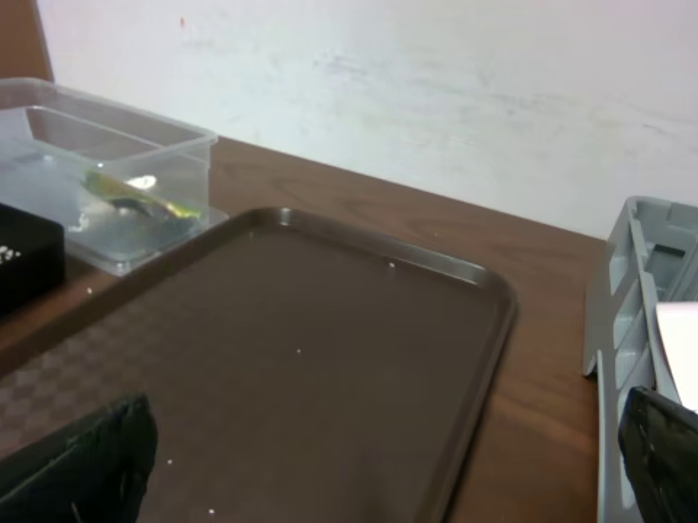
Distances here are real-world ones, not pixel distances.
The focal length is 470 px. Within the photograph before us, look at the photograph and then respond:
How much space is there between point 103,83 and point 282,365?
766 mm

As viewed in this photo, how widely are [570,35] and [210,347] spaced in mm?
477

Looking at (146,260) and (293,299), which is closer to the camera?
(293,299)

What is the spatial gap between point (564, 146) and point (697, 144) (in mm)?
131

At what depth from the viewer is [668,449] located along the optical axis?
0.250 ft

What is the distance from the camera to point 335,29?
61.6cm

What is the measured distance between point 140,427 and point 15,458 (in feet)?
0.086

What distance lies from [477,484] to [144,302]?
0.285m

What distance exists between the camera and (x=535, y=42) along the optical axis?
50.8 centimetres

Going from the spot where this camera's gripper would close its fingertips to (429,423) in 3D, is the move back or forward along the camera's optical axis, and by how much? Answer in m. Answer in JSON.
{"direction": "forward", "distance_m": 0.207}

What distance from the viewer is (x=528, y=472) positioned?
277 millimetres

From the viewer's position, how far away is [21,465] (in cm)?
6.6

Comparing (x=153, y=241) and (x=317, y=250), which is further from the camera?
(x=317, y=250)

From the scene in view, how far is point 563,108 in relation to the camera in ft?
1.704

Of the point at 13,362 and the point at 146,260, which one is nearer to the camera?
the point at 13,362

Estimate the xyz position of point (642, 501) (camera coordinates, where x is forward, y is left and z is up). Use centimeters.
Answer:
(8.3, -5.4, -4.4)

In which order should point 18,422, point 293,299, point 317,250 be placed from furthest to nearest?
point 317,250 → point 293,299 → point 18,422

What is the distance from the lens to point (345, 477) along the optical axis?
0.876 ft

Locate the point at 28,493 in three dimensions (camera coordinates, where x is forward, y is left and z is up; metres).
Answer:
(0.065, 0.042, -0.031)

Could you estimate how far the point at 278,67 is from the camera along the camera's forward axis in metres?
0.681

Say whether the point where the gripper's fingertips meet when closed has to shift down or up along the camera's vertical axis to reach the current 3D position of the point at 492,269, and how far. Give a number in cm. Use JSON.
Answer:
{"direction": "up", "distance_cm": 2.7}

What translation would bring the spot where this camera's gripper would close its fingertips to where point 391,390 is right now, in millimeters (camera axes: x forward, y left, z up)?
(231, -24, -55)

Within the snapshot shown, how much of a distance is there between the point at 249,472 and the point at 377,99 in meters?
0.499

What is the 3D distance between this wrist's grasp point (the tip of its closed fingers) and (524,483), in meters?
0.223

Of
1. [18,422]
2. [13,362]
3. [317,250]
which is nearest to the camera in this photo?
[18,422]

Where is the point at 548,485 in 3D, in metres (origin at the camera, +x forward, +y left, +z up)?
(0.270, -0.118, -0.132)

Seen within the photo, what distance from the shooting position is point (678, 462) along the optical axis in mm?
74
